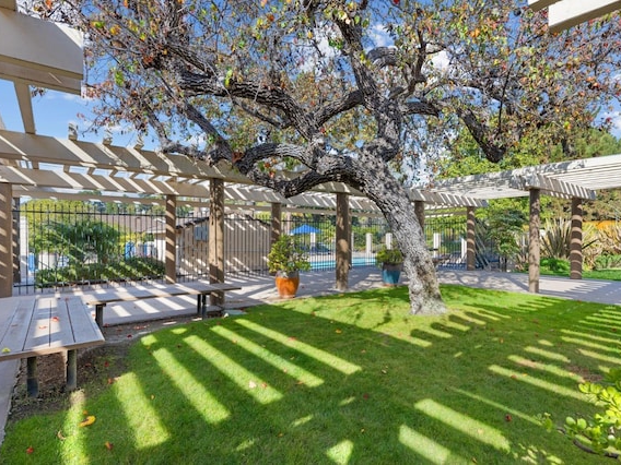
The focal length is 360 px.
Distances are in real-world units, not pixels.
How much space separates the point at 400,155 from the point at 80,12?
6493 millimetres

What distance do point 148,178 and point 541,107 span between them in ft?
30.4

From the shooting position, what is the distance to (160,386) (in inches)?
141

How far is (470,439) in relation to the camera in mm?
2627

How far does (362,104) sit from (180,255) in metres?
11.0

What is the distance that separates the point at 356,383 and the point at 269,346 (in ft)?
4.89

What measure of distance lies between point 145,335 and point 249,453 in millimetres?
3482

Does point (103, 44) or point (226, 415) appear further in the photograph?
point (103, 44)

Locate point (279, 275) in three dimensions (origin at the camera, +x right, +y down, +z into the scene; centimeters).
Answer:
(-72, 100, 831)

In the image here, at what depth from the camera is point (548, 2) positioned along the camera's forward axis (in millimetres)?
1796

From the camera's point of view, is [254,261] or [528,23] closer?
[528,23]

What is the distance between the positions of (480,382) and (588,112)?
18.7 feet

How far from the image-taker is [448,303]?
7313 millimetres

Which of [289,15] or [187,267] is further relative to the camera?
[187,267]

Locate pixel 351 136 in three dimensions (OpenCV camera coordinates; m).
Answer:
(1.04, -2.41, 8.97)

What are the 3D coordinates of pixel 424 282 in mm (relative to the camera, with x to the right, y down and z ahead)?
(2090, 908, 6465)

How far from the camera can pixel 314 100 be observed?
7.84 meters

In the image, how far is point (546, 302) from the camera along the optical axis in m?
7.55

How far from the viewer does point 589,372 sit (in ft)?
12.5

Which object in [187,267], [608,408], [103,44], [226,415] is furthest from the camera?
[187,267]

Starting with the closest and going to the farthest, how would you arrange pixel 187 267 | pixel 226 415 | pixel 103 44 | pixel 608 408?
pixel 608 408
pixel 226 415
pixel 103 44
pixel 187 267

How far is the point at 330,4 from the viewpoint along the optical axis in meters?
5.20

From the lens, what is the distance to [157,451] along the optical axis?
2569 millimetres
